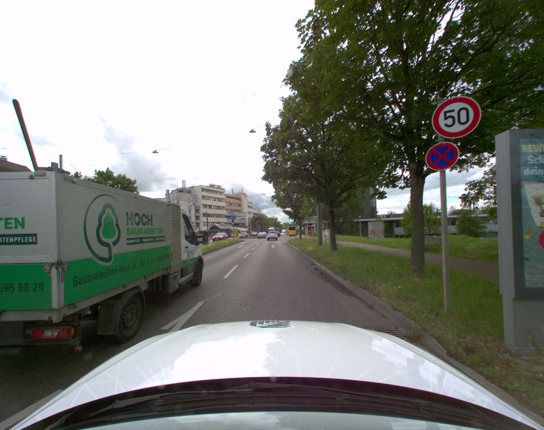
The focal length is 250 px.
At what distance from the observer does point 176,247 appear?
17.2 ft

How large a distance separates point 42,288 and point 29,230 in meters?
0.48

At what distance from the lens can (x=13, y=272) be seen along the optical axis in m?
1.76

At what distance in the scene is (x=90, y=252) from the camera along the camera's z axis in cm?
253

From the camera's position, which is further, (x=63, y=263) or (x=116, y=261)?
(x=116, y=261)

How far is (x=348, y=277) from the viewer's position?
681 centimetres

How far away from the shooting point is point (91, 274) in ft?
8.31

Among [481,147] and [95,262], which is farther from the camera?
[481,147]

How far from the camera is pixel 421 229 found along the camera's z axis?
6122 millimetres

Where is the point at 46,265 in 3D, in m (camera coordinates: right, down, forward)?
(-1.89, 0.42, 2.00)

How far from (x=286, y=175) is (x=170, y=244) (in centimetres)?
825

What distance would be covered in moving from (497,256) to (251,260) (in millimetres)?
10429

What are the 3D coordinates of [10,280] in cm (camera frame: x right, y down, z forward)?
(-190, 47, 172)

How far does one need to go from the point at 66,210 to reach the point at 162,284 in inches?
98.8

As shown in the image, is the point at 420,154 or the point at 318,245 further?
the point at 318,245

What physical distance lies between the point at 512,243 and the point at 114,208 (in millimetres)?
4804

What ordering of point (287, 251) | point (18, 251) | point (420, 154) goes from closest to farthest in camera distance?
point (18, 251) → point (420, 154) → point (287, 251)

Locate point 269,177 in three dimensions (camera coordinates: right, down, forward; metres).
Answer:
(-0.18, -1.98, 13.52)

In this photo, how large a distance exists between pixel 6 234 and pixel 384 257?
10357 mm

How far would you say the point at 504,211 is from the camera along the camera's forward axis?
9.83 ft

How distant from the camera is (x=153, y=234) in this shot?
3999 mm

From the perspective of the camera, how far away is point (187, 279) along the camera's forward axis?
594 cm

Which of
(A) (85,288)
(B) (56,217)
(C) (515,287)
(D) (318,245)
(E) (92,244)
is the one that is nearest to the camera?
(B) (56,217)
